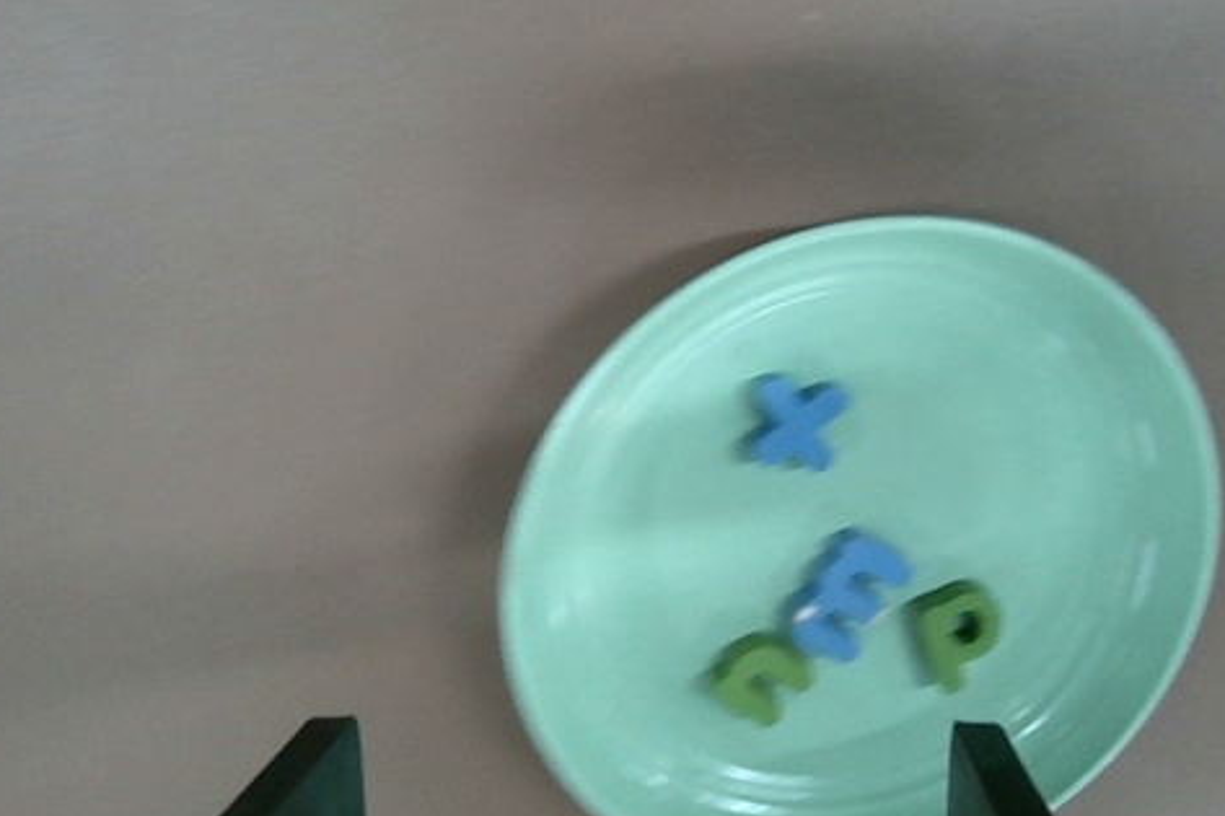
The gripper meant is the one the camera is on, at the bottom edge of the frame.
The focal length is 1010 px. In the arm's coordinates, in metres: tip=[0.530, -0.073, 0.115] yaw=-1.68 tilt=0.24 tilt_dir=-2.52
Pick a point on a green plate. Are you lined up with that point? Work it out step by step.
Green plate: at (1024, 441)
Where the gripper would land: (609, 519)
Offset right in the image ≈ 0.121 m
Offset up in the image ≈ 0.012 m
Image right, in the arm's axes = (cos(yaw), sin(yaw)) = (cos(-1.68), sin(-1.68)) = (-0.109, -0.994)
Image up, in the arm's axes = (-sin(yaw), cos(yaw)) = (0.994, -0.109)
Move = offset right · image right + offset up · image up = 0.121 · (-0.109, -0.994) + 0.012 · (0.994, -0.109) = (-0.001, -0.122) m
New position = tip + move = (0.530, -0.073) + (-0.001, -0.122) = (0.529, -0.195) m
Length of the move = √((-0.001)² + (-0.122)²) = 0.122 m
Lined up (within 0.02 m)? 0.122 ≥ 0.02, so no
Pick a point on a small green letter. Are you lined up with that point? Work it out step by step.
Small green letter: at (959, 623)
Where the gripper would land: (609, 519)
Offset right in the image ≈ 0.105 m
Offset up in the image ≈ -0.045 m
Image right, in the arm's axes = (cos(yaw), sin(yaw)) = (cos(-1.68), sin(-1.68)) = (-0.109, -0.994)
Image up, in the arm's axes = (-sin(yaw), cos(yaw)) = (0.994, -0.109)
Move = offset right · image right + offset up · image up = 0.105 · (-0.109, -0.994) + (-0.045) · (0.994, -0.109) = (-0.056, -0.099) m
New position = tip + move = (0.530, -0.073) + (-0.056, -0.099) = (0.474, -0.172) m
Length of the move = √((-0.056)² + (-0.099)²) = 0.114 m
Lined up (within 0.02 m)? 0.114 ≥ 0.02, so no
